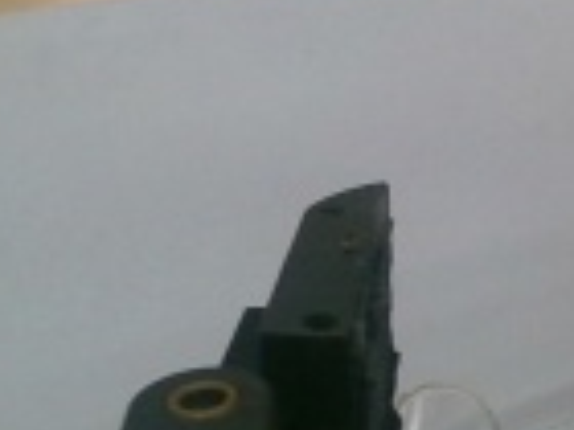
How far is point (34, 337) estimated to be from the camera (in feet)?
0.88

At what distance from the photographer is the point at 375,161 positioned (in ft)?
1.09

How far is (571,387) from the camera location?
254 mm

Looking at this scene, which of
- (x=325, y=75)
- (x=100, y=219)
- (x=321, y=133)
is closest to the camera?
(x=100, y=219)

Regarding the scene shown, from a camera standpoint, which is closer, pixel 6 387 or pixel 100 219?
pixel 6 387

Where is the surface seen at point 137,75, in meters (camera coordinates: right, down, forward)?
(-0.058, -0.055, 0.369)

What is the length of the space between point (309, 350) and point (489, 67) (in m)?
0.32

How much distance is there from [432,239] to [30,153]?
0.476 feet

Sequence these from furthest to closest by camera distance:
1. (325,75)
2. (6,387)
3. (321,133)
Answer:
(325,75)
(321,133)
(6,387)

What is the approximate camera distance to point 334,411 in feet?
0.26

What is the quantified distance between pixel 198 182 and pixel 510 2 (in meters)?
0.20

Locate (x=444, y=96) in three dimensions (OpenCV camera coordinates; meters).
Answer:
(0.066, -0.049, 0.362)

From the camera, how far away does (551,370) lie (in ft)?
0.85

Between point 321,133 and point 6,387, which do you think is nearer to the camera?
point 6,387

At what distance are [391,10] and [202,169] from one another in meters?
0.14

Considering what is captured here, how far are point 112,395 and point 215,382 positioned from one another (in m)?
0.18

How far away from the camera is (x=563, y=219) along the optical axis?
30.8 centimetres

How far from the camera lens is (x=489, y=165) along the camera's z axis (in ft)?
1.08

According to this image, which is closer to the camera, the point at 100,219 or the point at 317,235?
the point at 317,235

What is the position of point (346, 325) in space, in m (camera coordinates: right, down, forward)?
(0.005, 0.010, 0.078)

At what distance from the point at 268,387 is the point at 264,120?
0.28 metres

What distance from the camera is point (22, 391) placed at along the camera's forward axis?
0.26m

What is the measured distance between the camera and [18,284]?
28.4 centimetres
